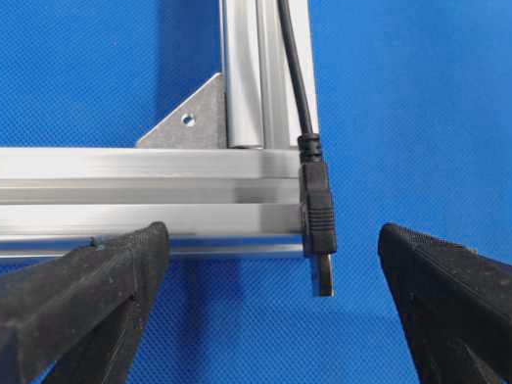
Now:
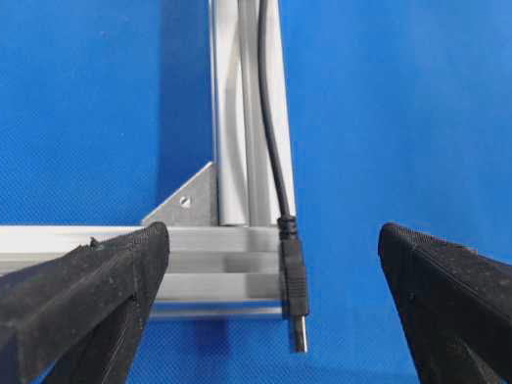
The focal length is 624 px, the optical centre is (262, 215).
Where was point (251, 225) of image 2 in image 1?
[266, 147]
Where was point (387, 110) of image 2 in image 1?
[425, 14]
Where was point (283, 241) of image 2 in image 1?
[305, 164]
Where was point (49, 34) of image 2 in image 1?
out of view
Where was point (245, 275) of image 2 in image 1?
[259, 206]
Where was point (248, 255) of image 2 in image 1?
[263, 182]
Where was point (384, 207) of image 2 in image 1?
[422, 127]
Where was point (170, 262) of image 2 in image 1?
[171, 190]
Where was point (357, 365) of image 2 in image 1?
[390, 310]
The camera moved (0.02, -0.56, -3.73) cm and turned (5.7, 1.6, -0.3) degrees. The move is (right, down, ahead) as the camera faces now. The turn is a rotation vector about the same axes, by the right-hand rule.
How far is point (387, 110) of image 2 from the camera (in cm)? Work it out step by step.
Same point in image 1: (425, 14)
Lens distortion: small
Without the rotation = (425, 14) rotated by (-5.7, -1.6, 0.3) degrees = (403, 82)
Shift in y = 82 - 110 = -28 px
Pixels from centre = 82 - 215 = -133 px
Depth = (focal length × move down - pixels from centre × move ahead) / shift = (624 × (-0.56) - (-133) × (-3.73)) / (-28) = (-349.44 - 496.09) / (-28) = -845.53 / (-28) = 30.2 cm
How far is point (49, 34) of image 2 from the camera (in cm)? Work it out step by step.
Same point in image 1: out of view, so can't triangulate
Estimated depth ≈ 28.7 cm
